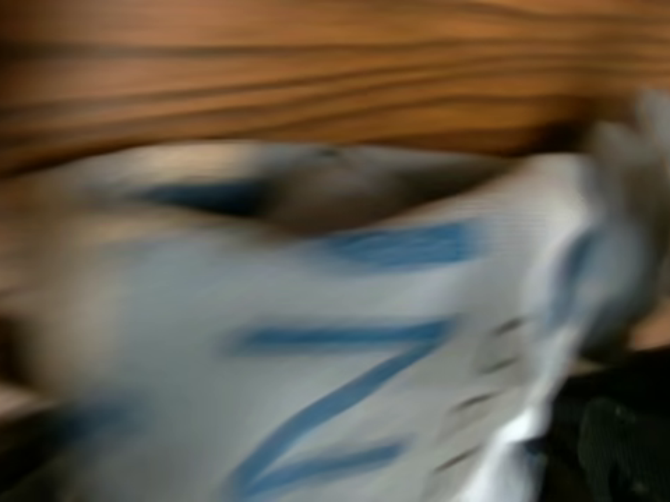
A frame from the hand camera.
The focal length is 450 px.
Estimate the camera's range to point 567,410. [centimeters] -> roughly 15.9 cm
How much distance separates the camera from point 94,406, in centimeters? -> roughly 7.9 cm
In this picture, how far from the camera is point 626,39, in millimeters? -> roughly 152 mm
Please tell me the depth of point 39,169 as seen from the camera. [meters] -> roughly 0.069 m
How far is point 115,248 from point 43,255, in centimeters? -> roughly 1.0 cm
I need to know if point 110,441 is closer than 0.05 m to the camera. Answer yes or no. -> no
